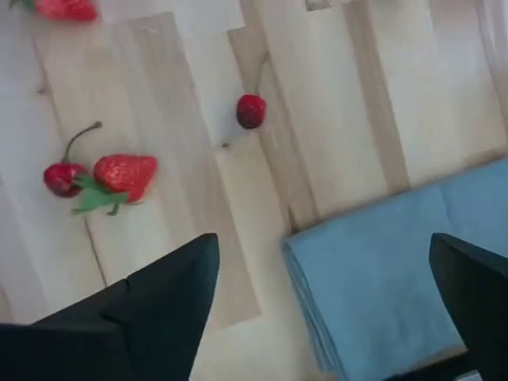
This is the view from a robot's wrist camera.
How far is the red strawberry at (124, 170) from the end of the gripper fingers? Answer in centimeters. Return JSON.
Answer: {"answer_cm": 15.3}
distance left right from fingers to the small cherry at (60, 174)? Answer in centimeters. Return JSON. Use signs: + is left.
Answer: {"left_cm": 15.6}
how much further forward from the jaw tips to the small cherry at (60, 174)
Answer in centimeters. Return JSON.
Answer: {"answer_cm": 10.0}
